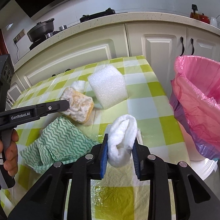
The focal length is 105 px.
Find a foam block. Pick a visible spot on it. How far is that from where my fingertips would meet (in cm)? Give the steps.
Where the fingertips would meet: pixel (120, 140), depth ≈ 12.9 cm
Foam block: pixel (109, 89), depth ≈ 19.1 cm
Forward = object depth - fingertip depth = 19.1 - 12.9 = 6.2 cm
Right of the fingertips ≈ -2.1 cm
Down from the fingertips ≈ -7.8 cm
Straight-line distance = sqrt(forward^2 + right^2 + down^2) = sqrt(6.2^2 + (-2.1)^2 + (-7.8)^2) = 10.2 cm
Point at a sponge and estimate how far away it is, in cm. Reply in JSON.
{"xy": [77, 106], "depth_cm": 17.7}
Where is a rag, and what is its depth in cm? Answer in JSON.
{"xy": [57, 140], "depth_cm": 15.2}
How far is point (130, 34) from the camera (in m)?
0.352
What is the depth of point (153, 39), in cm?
36.7
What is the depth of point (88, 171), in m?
0.065
